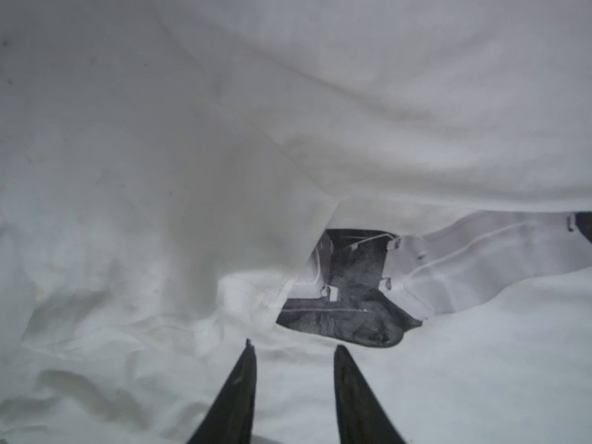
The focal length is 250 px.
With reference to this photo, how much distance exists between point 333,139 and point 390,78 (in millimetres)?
35

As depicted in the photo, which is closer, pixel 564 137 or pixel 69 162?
pixel 564 137

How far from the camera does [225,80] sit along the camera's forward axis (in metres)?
0.12

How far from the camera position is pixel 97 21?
118 mm

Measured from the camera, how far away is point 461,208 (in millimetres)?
119

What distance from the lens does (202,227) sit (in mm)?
135

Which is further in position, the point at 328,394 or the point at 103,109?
the point at 328,394

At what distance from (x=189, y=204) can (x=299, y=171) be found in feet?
0.20

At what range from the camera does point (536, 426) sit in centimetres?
14.0

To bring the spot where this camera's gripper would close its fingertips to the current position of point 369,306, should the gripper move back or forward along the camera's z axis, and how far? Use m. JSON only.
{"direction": "forward", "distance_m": 0.040}

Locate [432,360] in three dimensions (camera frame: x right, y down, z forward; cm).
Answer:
(7.4, 7.0, 13.8)

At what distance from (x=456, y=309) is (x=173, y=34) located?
0.19m

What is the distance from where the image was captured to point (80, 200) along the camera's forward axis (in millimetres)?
139

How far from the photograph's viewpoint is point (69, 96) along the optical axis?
127 millimetres

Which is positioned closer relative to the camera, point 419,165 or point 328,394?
point 419,165

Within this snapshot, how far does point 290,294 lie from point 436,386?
0.311 ft

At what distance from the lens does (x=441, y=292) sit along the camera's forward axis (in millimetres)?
129

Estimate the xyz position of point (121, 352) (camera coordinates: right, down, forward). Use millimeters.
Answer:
(-110, 77, 159)

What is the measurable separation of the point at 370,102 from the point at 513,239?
0.09m

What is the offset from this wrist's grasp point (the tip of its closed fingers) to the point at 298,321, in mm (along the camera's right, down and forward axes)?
(2, 4, 46)

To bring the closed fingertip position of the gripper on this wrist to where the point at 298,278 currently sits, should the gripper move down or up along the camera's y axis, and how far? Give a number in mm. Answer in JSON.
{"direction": "up", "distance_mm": 20}

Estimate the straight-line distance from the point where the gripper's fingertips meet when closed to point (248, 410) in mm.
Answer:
30

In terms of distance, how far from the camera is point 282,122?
0.391 feet

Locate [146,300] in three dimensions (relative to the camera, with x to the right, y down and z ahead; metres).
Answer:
(-0.089, 0.043, 0.149)

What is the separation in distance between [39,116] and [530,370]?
28.9 cm
